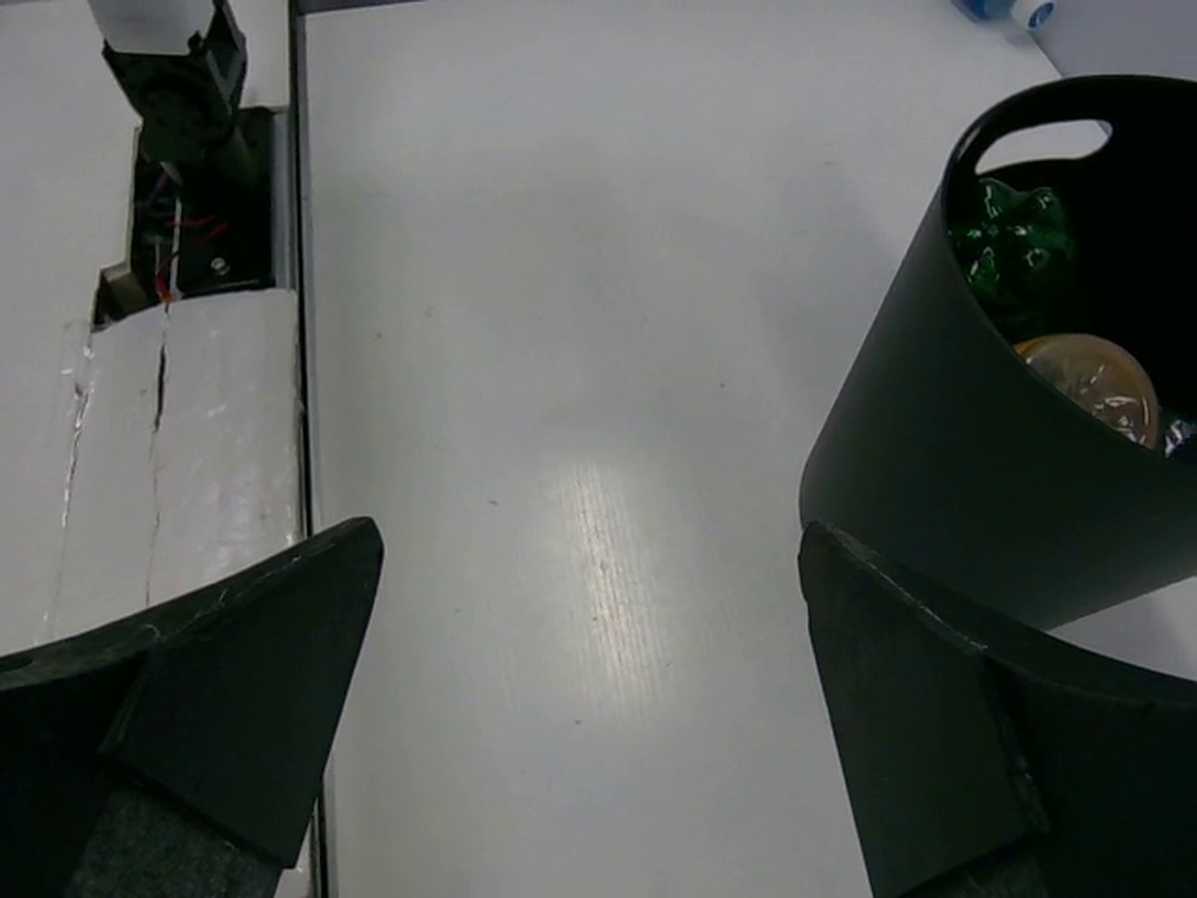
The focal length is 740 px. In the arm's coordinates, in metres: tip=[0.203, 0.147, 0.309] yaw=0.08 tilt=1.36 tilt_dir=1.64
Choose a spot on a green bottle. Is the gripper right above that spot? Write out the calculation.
Green bottle: at (1010, 232)
Spot straight below the gripper: (579, 726)
Offset right in the image ≈ 0.178 m
Offset up in the image ≈ 0.174 m
Image right, in the arm's axes = (cos(yaw), sin(yaw)) = (cos(0.08), sin(0.08)) = (0.997, 0.080)
Image up, in the arm's axes = (-sin(yaw), cos(yaw)) = (-0.080, 0.997)
Move = offset right × image right + offset up × image up = 0.178 × (0.997, 0.080) + 0.174 × (-0.080, 0.997) = (0.164, 0.188) m
Target = tip + move = (0.203, 0.147) + (0.164, 0.188) = (0.367, 0.335) m
Distance to move = √(0.164² + 0.188²) = 0.249 m
Lined up (within 0.02 m)? 0.249 ≥ 0.02, so no
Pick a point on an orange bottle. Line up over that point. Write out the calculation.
Orange bottle: at (1085, 384)
Spot straight below the gripper: (579, 726)
Offset right in the image ≈ 0.188 m
Offset up in the image ≈ 0.098 m
Image right, in the arm's axes = (cos(yaw), sin(yaw)) = (cos(0.08), sin(0.08)) = (0.997, 0.080)
Image up, in the arm's axes = (-sin(yaw), cos(yaw)) = (-0.080, 0.997)
Move = offset right × image right + offset up × image up = 0.188 × (0.997, 0.080) + 0.098 × (-0.080, 0.997) = (0.180, 0.113) m
Target = tip + move = (0.203, 0.147) + (0.180, 0.113) = (0.383, 0.260) m
Distance to move = √(0.180² + 0.113²) = 0.213 m
Lined up before moving (within 0.02 m)? 0.213 ≥ 0.02, so no
